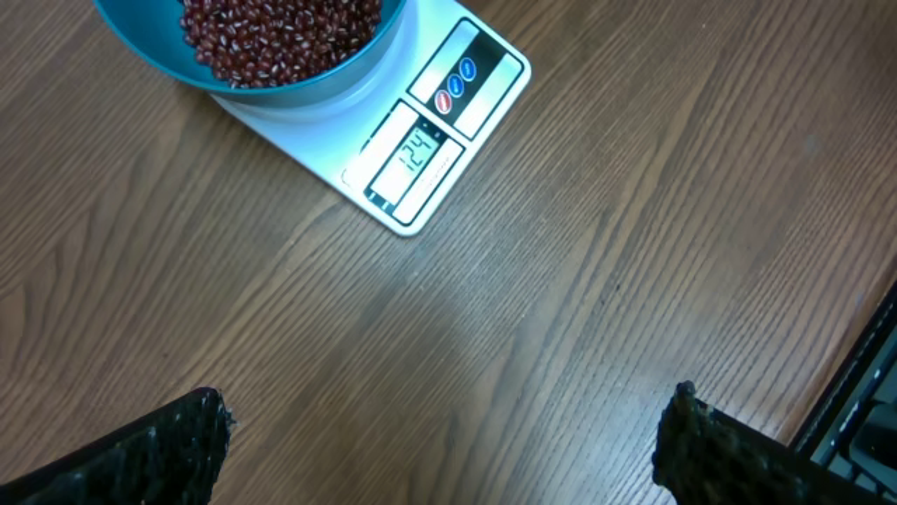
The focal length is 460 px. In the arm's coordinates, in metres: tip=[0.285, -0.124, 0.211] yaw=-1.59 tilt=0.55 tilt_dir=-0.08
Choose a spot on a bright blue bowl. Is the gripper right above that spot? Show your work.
Bright blue bowl: pixel (150, 32)
Going straight down, the gripper lands at: (436, 333)
Offset right in the picture: about -0.157 m
Offset up in the picture: about 0.164 m
Picture right, in the arm's axes = (cos(yaw), sin(yaw)) = (cos(-1.59), sin(-1.59)) = (-0.019, -1.000)
Picture up, in the arm's axes = (-sin(yaw), cos(yaw)) = (1.000, -0.019)
Move = offset right * picture right + offset up * picture up = -0.157 * (-0.019, -1.000) + 0.164 * (1.000, -0.019) = (0.167, 0.154) m
Goal = tip + move = (0.285, -0.124) + (0.167, 0.154) = (0.452, 0.030) m
Distance to move = sqrt(0.167^2 + 0.154^2) = 0.227 m
Lined up (within 0.02 m)? 0.227 >= 0.02, so no
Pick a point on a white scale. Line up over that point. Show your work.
White scale: pixel (387, 140)
Going straight down, the gripper lands at: (436, 333)
Offset right in the picture: about -0.034 m
Offset up in the picture: about 0.126 m
Picture right, in the arm's axes = (cos(yaw), sin(yaw)) = (cos(-1.59), sin(-1.59)) = (-0.019, -1.000)
Picture up, in the arm's axes = (-sin(yaw), cos(yaw)) = (1.000, -0.019)
Move = offset right * picture right + offset up * picture up = -0.034 * (-0.019, -1.000) + 0.126 * (1.000, -0.019) = (0.127, 0.032) m
Goal = tip + move = (0.285, -0.124) + (0.127, 0.032) = (0.412, -0.092) m
Distance to move = sqrt(0.127^2 + 0.032^2) = 0.131 m
Lined up already (within 0.02 m)? 0.131 >= 0.02, so no
